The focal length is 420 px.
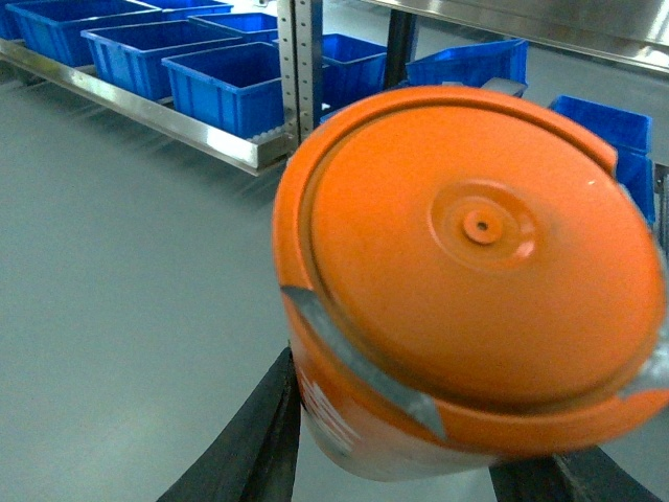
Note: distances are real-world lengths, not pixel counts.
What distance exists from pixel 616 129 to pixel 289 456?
71.14 inches

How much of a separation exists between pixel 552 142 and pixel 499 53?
1.417 metres

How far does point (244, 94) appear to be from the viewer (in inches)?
47.82

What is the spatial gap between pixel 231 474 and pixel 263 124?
54.27 inches

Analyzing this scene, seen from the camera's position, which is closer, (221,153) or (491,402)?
(491,402)

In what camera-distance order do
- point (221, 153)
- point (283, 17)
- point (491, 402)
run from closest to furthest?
point (491, 402) → point (283, 17) → point (221, 153)

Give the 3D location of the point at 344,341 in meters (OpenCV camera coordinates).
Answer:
(0.000, 0.012, 0.065)

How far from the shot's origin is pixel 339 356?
0.065 meters

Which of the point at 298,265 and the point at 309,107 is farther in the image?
the point at 309,107

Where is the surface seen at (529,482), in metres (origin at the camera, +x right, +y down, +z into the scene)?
(0.034, 0.041, 0.077)

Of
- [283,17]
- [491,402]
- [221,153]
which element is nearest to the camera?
[491,402]

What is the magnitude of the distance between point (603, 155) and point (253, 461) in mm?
76

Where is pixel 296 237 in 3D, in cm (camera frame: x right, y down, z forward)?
(-0.7, -0.4, 6.8)

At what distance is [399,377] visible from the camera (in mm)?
64

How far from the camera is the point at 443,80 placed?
1.319 meters

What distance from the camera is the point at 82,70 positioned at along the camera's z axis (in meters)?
1.612

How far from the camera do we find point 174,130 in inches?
56.53

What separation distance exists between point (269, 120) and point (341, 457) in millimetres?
1367

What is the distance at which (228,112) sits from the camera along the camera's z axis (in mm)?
1278

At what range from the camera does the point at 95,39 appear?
1468 mm

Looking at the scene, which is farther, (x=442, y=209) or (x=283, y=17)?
(x=283, y=17)

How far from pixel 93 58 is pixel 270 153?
33.76 inches

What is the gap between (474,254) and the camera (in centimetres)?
6.7
